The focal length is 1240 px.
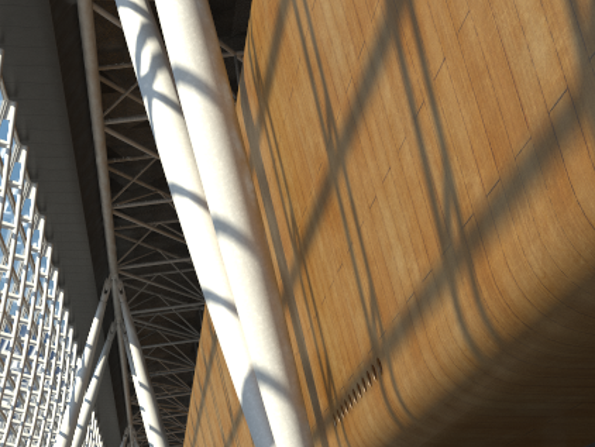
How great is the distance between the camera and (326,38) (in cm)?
1008

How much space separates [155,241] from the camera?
49.9 metres

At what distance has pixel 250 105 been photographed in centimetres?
1406

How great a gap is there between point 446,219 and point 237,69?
2678 cm

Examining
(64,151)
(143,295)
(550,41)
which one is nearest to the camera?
(550,41)

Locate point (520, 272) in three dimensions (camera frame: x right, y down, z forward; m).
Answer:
(1.24, 0.28, 6.92)

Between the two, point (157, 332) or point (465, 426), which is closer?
point (465, 426)

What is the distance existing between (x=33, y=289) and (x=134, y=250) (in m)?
10.3

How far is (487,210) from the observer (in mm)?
7215

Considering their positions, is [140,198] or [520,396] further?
[140,198]

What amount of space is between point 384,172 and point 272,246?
551 cm

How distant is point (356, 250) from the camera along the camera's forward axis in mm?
10580

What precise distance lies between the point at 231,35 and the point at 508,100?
2827cm

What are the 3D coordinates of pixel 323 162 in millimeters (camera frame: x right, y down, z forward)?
(229, -518, 11095)

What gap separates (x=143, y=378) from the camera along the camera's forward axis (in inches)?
1781

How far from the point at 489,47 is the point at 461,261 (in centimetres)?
163

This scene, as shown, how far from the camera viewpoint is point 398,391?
33.4ft

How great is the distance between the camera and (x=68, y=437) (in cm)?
4463

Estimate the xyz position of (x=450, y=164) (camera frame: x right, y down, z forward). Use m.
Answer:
(0.93, -0.35, 7.70)

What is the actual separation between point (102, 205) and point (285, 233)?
1016 inches

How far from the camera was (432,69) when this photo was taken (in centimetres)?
769

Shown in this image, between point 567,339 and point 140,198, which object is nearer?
point 567,339

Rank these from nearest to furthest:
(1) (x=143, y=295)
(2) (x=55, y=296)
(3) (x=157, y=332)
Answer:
(2) (x=55, y=296), (1) (x=143, y=295), (3) (x=157, y=332)
